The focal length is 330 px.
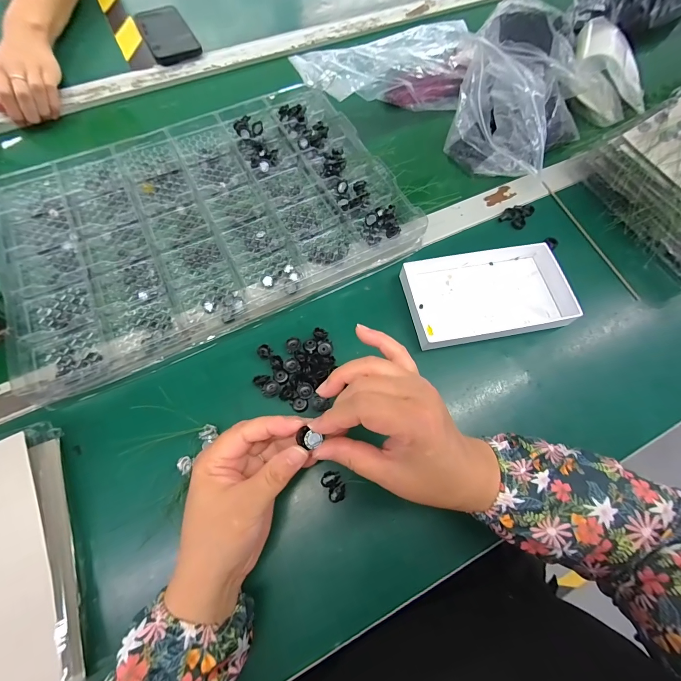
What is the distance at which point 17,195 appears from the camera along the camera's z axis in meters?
0.414

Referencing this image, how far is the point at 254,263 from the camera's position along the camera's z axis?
37.7 centimetres

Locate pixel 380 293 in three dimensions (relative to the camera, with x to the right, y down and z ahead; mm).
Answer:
(46, -55, 387)

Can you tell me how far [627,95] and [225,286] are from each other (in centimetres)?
63.9

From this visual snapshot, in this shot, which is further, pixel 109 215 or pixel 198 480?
pixel 109 215

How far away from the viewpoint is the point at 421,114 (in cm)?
53.0

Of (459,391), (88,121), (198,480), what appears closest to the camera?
(198,480)

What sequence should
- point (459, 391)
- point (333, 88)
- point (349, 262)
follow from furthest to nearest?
point (333, 88) → point (349, 262) → point (459, 391)

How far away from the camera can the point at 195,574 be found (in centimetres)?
20.5

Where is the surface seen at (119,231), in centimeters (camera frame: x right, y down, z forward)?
(-26.6, -13.1, 39.9)

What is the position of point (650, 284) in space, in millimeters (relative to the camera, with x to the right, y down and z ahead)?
(396, -71, 423)

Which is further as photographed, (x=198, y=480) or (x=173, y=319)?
(x=173, y=319)

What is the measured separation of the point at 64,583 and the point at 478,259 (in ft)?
1.651

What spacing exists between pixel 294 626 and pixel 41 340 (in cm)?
35.5

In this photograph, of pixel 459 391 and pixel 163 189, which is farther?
pixel 163 189

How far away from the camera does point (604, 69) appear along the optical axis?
473 mm

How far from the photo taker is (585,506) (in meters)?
0.240

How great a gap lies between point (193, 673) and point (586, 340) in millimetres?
454

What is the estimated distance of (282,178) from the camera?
17.18 inches

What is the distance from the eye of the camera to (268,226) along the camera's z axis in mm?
404

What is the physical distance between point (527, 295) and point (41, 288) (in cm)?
55.1

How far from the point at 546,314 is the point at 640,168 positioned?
0.207 metres

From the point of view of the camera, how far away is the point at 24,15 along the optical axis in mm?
492
